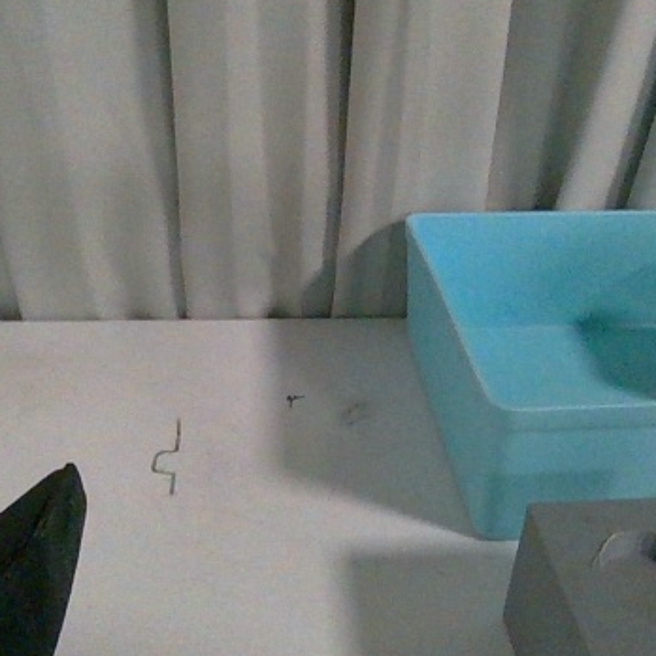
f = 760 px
Where's the round-recess cube located at (609, 621) relative to the claw, left or right?
Answer:
right
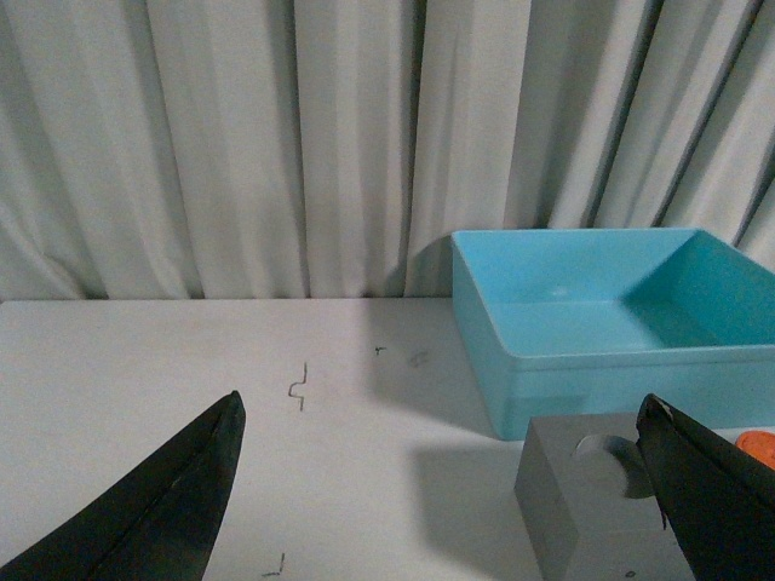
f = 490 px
Where's the round-recess cube located at (593, 504) relative to the claw, left or right?
Answer:
right
